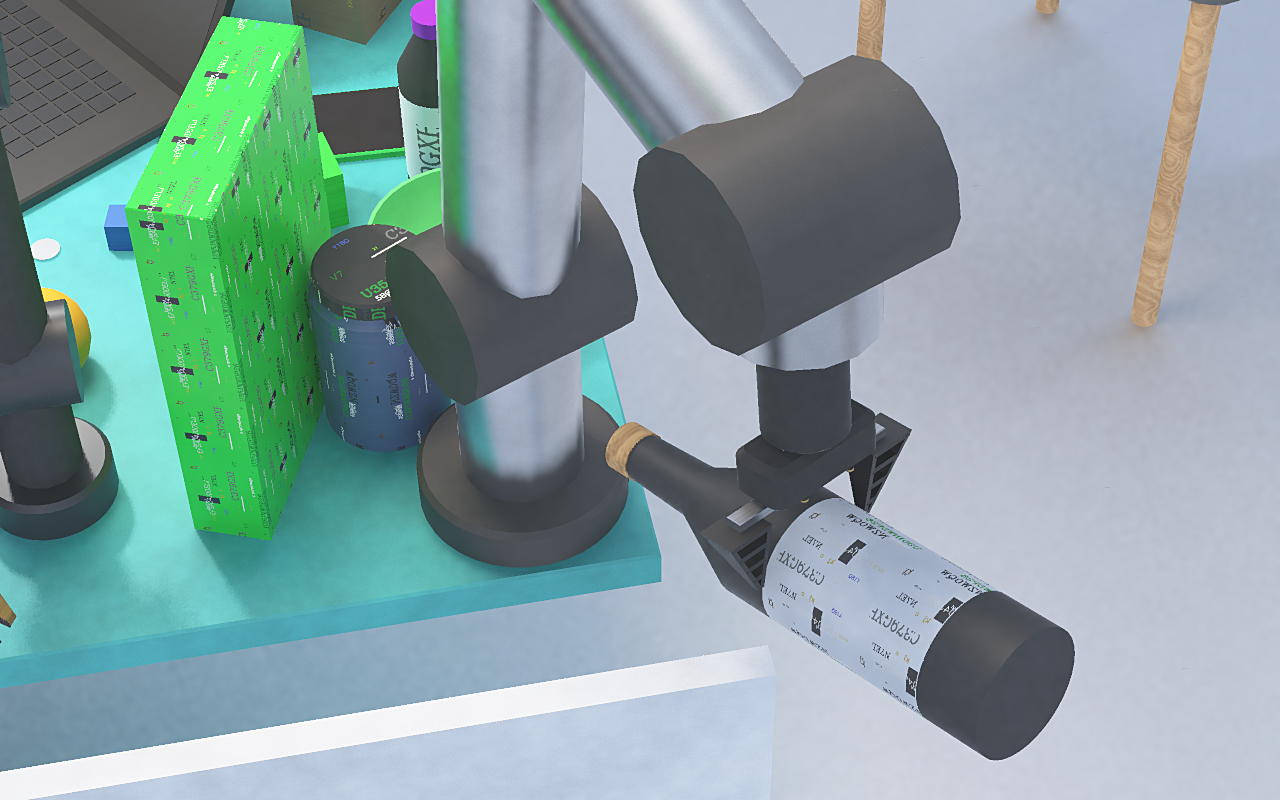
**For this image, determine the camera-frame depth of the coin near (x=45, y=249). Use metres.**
1.84 metres

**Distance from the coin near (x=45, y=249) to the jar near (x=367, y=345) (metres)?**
0.35 metres

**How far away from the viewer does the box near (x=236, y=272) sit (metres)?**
1.50 metres

